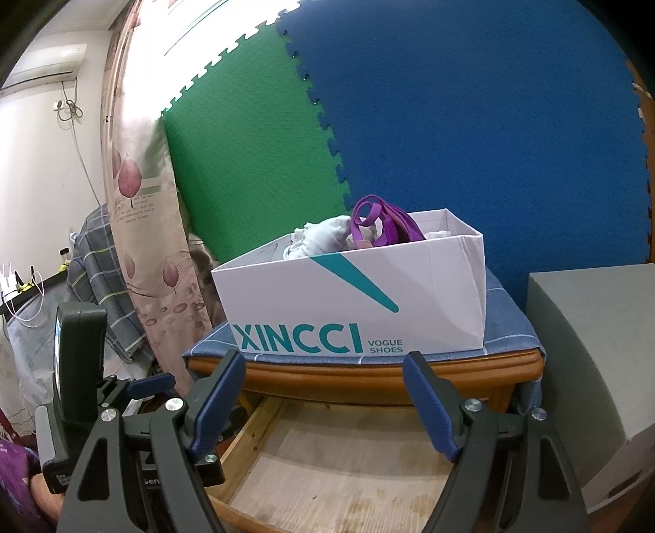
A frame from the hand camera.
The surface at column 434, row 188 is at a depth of 51.1 cm.
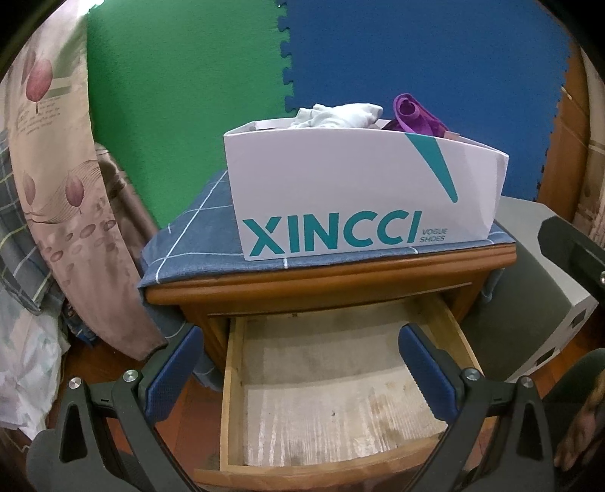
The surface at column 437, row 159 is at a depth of 16.1 cm.
